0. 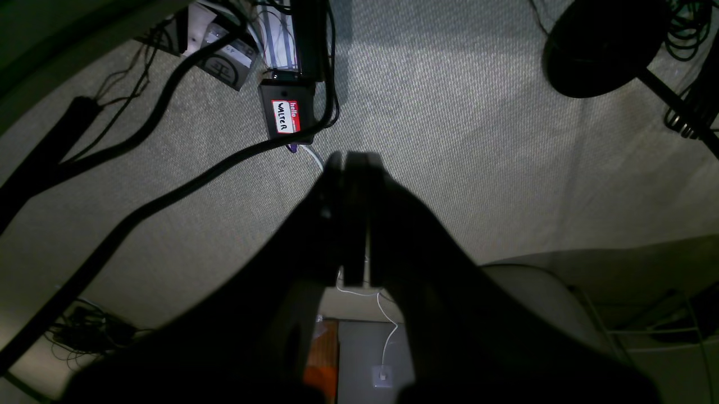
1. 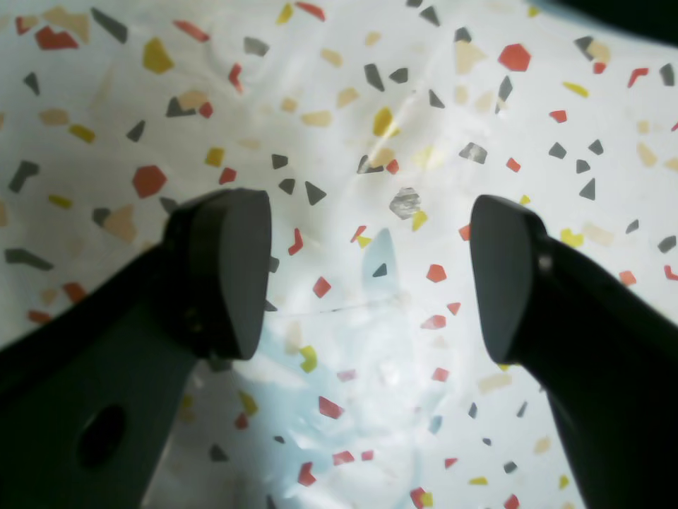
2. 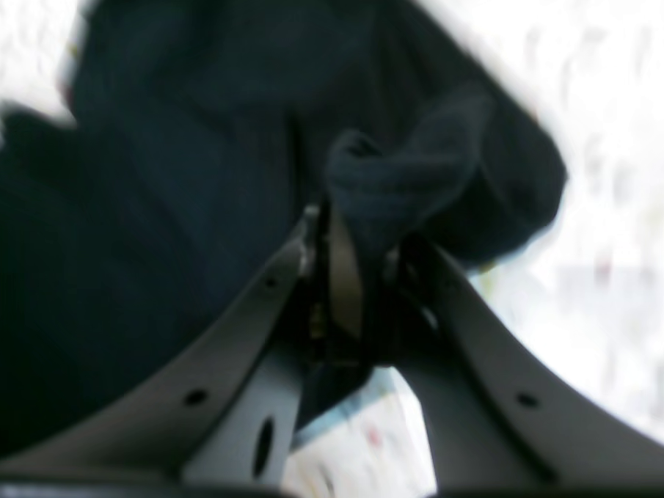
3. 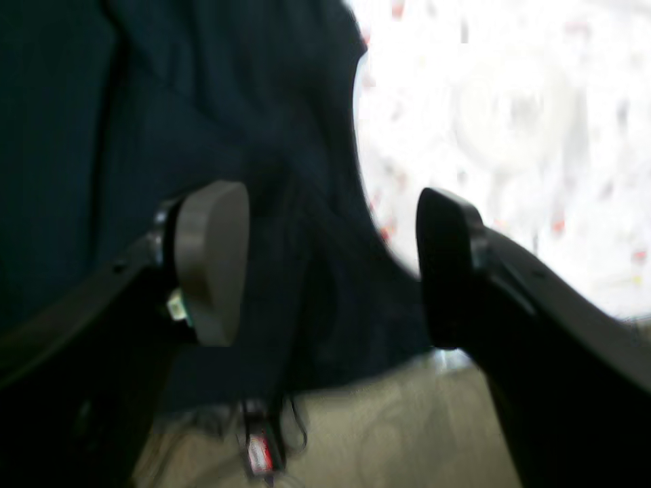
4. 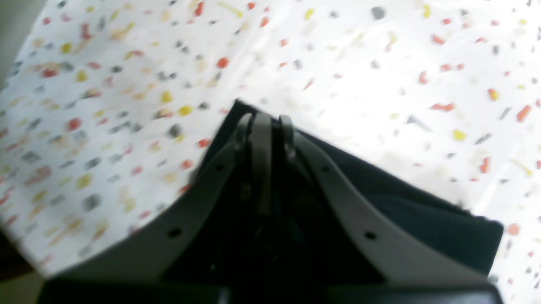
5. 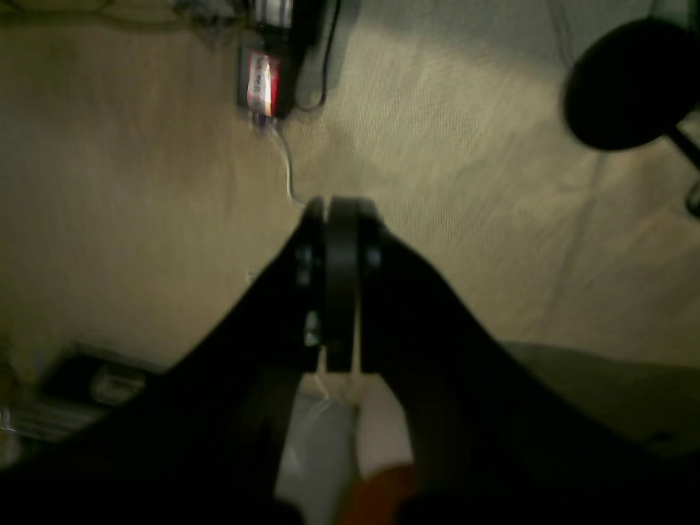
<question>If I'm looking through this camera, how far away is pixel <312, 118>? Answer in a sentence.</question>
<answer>Pixel <312, 118> lies at roughly 0.287 m from the camera.</answer>
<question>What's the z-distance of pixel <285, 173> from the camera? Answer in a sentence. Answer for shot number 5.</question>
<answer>Looking through the camera, pixel <285, 173> is about 0.313 m away.</answer>
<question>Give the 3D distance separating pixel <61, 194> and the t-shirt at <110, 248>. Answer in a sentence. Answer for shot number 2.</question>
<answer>The t-shirt at <110, 248> lies at a distance from pixel <61, 194> of about 0.056 m.</answer>
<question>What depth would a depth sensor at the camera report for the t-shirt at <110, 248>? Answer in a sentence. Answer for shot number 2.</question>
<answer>From where the picture was taken, the t-shirt at <110, 248> is about 0.294 m away.</answer>
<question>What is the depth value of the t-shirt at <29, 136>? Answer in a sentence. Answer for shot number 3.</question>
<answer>The t-shirt at <29, 136> has a depth from the camera of 0.228 m.</answer>
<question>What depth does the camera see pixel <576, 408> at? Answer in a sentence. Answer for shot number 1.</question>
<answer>From where the picture was taken, pixel <576, 408> is about 0.067 m away.</answer>
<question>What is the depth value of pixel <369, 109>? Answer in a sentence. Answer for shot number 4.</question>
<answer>The depth at pixel <369, 109> is 0.214 m.</answer>
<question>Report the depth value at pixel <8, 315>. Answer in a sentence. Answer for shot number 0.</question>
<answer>Pixel <8, 315> appears at a camera distance of 1.339 m.</answer>
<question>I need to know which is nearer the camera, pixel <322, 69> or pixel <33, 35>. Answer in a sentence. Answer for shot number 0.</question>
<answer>Comparing pixel <322, 69> and pixel <33, 35>, the smaller distance from the camera belongs to pixel <33, 35>.</answer>
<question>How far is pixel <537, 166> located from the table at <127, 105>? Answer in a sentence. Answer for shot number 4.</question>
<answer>A string stretched from pixel <537, 166> to the table at <127, 105> would measure 0.390 m.</answer>
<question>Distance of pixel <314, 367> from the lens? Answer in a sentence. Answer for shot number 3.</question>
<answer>Measured from the camera, pixel <314, 367> is 0.225 m away.</answer>
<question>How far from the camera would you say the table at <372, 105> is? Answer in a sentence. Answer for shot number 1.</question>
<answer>Along the camera's viewing axis, the table at <372, 105> is 0.170 m out.</answer>
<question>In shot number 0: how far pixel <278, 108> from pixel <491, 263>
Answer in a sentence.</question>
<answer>Pixel <278, 108> and pixel <491, 263> sit about 0.900 m from each other.</answer>
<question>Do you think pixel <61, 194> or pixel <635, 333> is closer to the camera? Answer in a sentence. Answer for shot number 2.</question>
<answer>Of the two, pixel <61, 194> and pixel <635, 333>, the one nearest the camera is pixel <635, 333>.</answer>
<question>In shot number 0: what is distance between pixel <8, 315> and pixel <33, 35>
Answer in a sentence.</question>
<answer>The actual distance between pixel <8, 315> and pixel <33, 35> is close to 1.961 m.</answer>
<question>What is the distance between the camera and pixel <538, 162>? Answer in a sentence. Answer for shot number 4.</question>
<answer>The distance from the camera to pixel <538, 162> comes out to 0.197 m.</answer>
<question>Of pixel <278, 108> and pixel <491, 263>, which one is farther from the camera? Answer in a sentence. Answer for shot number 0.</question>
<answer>Of pixel <491, 263> and pixel <278, 108>, the one sitting further away is pixel <491, 263>.</answer>
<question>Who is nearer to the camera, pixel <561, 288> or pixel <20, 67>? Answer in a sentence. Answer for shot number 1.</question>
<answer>Weighing pixel <561, 288> against pixel <20, 67> for camera distance, the nearer is pixel <561, 288>.</answer>
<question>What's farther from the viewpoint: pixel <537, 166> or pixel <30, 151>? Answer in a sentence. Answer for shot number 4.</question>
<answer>Depth comparison of pixel <537, 166> and pixel <30, 151>: the farther is pixel <30, 151>.</answer>
